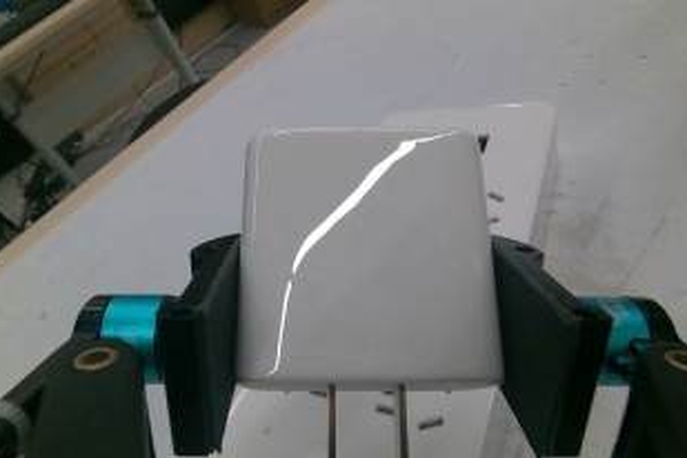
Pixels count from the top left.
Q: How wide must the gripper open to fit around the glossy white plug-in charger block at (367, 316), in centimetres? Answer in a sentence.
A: Side to side, the width of the glossy white plug-in charger block at (367, 316) is about 3.9 cm.
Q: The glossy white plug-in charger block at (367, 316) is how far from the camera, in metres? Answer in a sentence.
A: The glossy white plug-in charger block at (367, 316) lies at roughly 0.072 m from the camera.
